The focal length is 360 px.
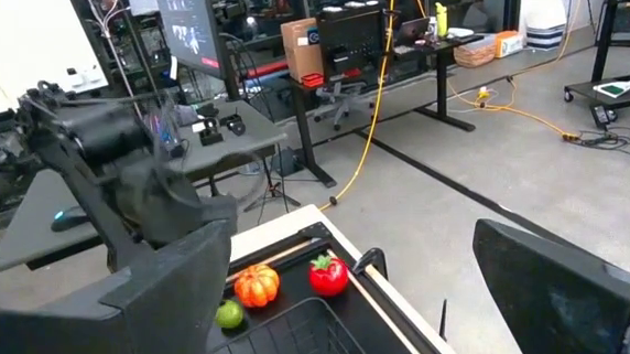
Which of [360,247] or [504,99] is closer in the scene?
[360,247]

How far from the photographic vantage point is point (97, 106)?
414 mm

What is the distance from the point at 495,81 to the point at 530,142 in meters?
1.69

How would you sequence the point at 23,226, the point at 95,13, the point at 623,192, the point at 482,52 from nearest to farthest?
the point at 23,226
the point at 623,192
the point at 95,13
the point at 482,52

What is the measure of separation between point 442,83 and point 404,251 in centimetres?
201.2

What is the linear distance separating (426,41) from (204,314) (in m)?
3.17

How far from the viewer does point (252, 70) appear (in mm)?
2699

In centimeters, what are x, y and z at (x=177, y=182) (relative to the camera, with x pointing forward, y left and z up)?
(36.2, 13.7, -0.5)

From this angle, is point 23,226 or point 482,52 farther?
point 482,52

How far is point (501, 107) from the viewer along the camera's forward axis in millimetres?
3474

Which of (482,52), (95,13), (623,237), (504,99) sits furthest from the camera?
(482,52)

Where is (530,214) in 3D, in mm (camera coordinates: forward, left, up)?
(2052, -1259, -219)

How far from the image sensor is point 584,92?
10.104 ft

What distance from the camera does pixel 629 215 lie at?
190.6 cm

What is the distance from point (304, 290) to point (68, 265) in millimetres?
2322

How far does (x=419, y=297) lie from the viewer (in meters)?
1.68

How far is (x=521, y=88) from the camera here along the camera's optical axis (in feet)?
12.54

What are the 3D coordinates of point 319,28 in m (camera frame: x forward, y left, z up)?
(2.262, -0.033, 0.943)

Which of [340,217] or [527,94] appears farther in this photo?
[527,94]

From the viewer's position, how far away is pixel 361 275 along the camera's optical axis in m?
0.69

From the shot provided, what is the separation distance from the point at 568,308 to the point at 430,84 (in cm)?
476.9

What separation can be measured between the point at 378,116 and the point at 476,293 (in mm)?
2455

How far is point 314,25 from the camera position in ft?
7.82
